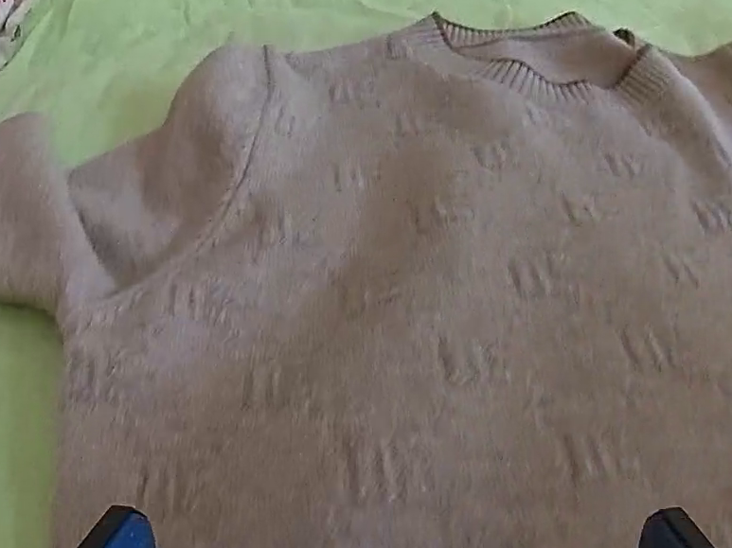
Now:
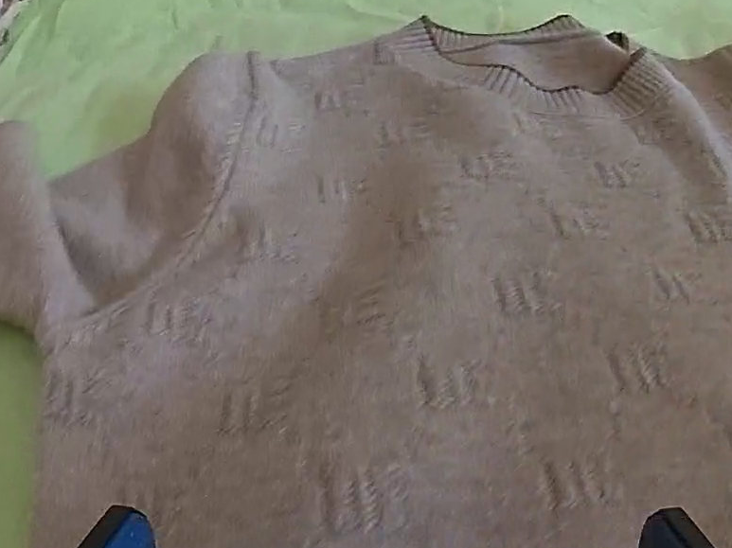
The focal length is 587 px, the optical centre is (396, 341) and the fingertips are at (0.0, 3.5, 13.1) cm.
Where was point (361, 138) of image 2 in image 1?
[375, 129]
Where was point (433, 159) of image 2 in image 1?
[446, 149]
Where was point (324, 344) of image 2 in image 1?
[344, 324]
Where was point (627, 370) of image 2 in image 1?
[639, 349]
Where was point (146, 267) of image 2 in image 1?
[165, 252]
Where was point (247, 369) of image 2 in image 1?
[268, 349]
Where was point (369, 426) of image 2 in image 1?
[392, 400]
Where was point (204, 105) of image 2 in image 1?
[222, 96]
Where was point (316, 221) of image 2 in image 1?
[333, 208]
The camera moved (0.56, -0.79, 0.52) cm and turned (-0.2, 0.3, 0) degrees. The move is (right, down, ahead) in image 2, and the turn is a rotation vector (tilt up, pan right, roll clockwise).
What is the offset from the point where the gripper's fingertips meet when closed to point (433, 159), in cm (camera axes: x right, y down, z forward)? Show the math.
In image 1: (446, 149)
Lens distortion: too large to triangulate
Depth by eye ≈ 25.7 cm
Right of the camera ≈ 1.7 cm
Down from the camera ≈ -8.3 cm
From the fingertips = (right, down, depth) − fingertips = (1.7, -8.3, 25.7) − (0.0, 3.5, 13.1) = (1.7, -11.8, 12.6) cm
Between the fingers? no
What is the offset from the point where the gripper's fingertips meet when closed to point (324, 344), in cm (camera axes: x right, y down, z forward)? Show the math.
In image 1: (344, 324)
Lens distortion: small
Without the rotation = (344, 324) rotated by (0.2, -0.3, 0) degrees = (341, 322)
Parallax in y = 322 − 344 = -22 px
Pixels from centre = 322 − 341 = -19 px
Depth = (focal length × move down − pixels from centre × move ahead) / parallax = (587 × (-0.79) − (-19) × 0.52) / (-22) = (-463.73 − (-9.88)) / (-22) = -453.85 / (-22) = 20.6 cm
Right of the camera = (x − centre x) × depth / focal length = (324 − 396) × 20.6 / 587 = -2.5 cm
Down from the camera = (y − centre y) × depth / focal length = (344 − 341) × 20.6 / 587 = 0.1 cm
From the fingertips = (right, down, depth) − fingertips = (-2.5, 0.1, 20.6) − (0.0, 3.5, 13.1) = (-2.5, -3.4, 7.5) cm
Between the fingers? no
